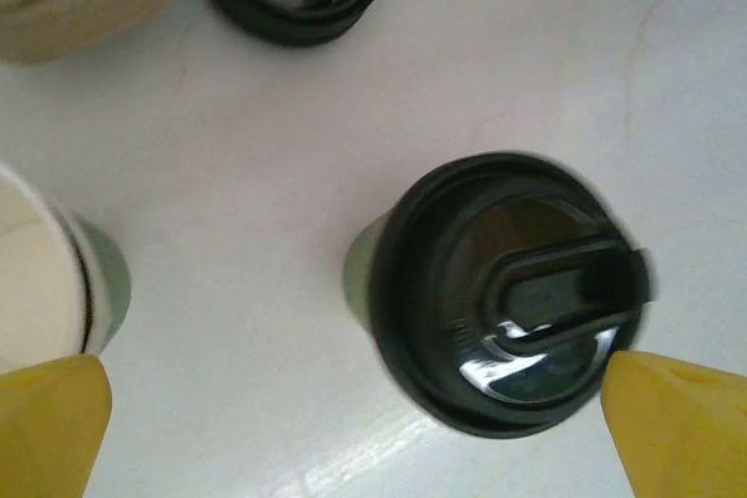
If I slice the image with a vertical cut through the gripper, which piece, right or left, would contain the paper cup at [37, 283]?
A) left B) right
A)
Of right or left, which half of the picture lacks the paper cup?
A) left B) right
B)
